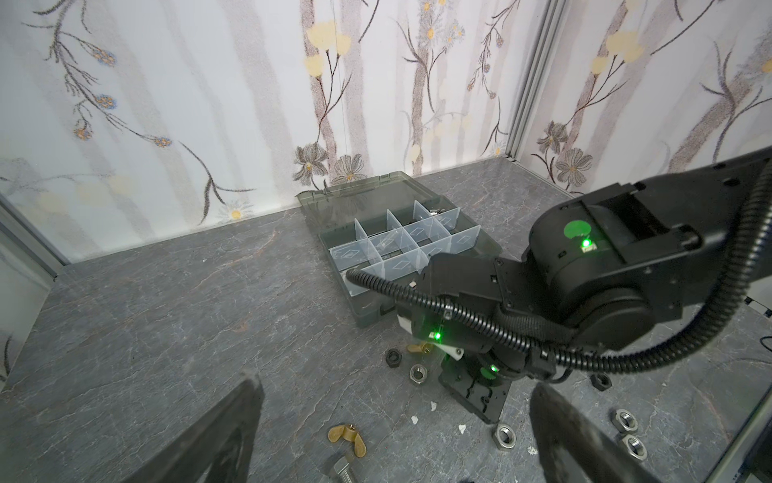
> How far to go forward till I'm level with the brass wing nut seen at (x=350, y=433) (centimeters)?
13 cm.
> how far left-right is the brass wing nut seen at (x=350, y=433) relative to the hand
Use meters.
Left: 0.05 m.
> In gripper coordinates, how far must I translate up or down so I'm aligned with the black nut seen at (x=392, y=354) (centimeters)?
Down: 23 cm.
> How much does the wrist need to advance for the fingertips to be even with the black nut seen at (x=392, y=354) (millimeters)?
223 mm.
